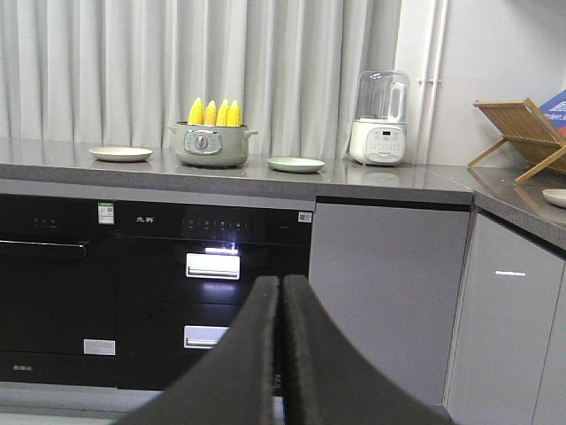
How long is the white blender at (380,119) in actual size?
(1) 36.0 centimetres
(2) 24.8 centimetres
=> (1) 36.0 centimetres
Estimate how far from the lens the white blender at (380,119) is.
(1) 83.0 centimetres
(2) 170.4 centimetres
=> (2) 170.4 centimetres
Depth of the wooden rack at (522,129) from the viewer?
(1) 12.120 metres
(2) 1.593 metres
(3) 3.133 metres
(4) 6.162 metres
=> (2) 1.593 metres
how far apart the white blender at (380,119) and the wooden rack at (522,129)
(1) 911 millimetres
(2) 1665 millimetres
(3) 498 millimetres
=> (3) 498 millimetres
